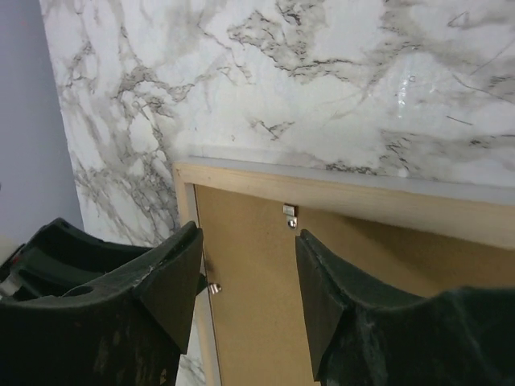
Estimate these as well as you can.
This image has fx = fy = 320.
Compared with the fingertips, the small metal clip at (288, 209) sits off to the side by 2 centimeters to the right.
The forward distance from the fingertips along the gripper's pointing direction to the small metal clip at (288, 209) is 3 centimeters.
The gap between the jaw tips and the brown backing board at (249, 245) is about 7 centimeters.
